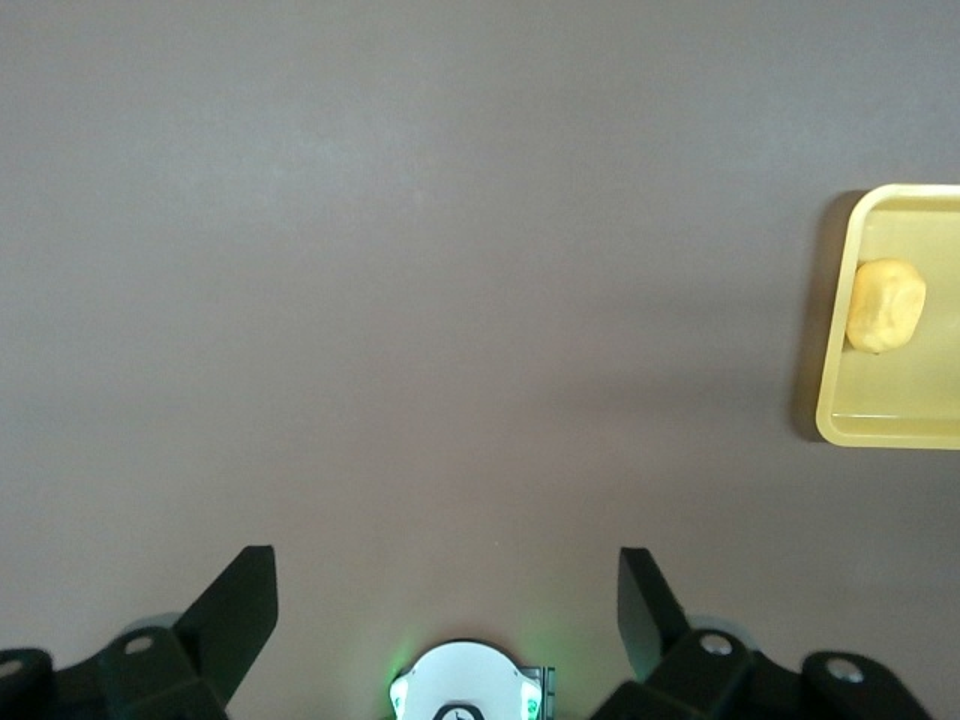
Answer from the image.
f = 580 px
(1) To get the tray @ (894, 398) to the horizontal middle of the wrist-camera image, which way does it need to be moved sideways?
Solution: left
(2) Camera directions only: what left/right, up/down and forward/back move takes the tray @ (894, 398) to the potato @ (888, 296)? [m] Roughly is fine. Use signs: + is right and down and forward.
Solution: [-0.05, -0.10, -0.07]
